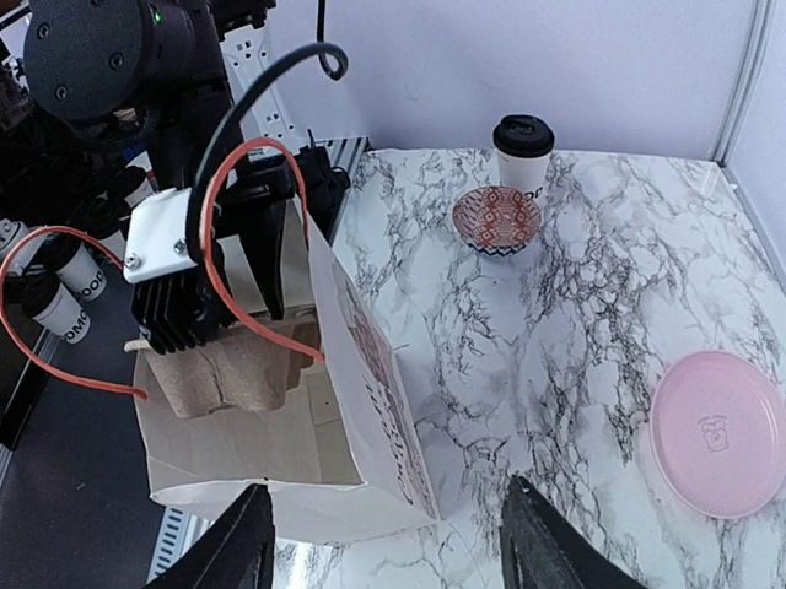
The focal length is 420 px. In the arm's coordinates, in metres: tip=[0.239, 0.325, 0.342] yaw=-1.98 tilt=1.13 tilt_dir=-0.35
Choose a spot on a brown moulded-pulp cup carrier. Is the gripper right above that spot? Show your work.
Brown moulded-pulp cup carrier: pixel (226, 374)
Going straight down, the gripper lands at: (431, 560)
Error right in the image ≈ -0.080 m
Error up in the image ≈ 0.068 m
Image right, in the arm's axes = (cos(yaw), sin(yaw)) = (cos(-1.98), sin(-1.98)) = (-0.398, -0.917)
Image up, in the arm's axes = (-sin(yaw), cos(yaw)) = (0.917, -0.398)
Move = error right · image right + error up · image up = -0.080 · (-0.398, -0.917) + 0.068 · (0.917, -0.398) = (0.094, 0.046) m
Target = tip + move = (0.239, 0.325) + (0.094, 0.046) = (0.333, 0.371) m
Distance to move = √(0.094² + 0.046²) = 0.105 m
Lined up (within 0.02 m)? 0.105 ≥ 0.02, so no
